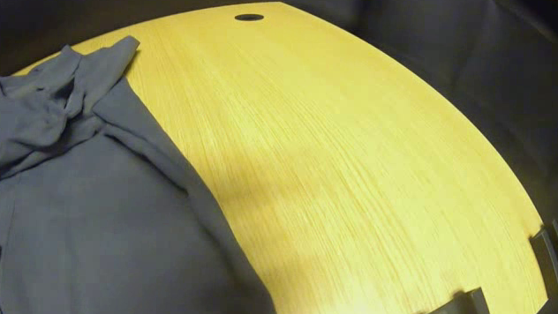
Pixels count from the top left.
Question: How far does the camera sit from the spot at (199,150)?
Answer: around 238 millimetres

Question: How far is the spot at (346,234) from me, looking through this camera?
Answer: around 190 millimetres

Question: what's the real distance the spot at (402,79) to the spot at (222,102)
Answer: around 252 millimetres

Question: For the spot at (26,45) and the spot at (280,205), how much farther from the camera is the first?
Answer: around 188 millimetres

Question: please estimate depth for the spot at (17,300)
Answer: around 113 millimetres

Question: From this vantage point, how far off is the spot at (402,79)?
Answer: around 362 millimetres

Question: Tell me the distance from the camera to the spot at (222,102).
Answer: around 289 millimetres

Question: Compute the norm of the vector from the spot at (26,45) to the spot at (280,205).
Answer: around 643 millimetres

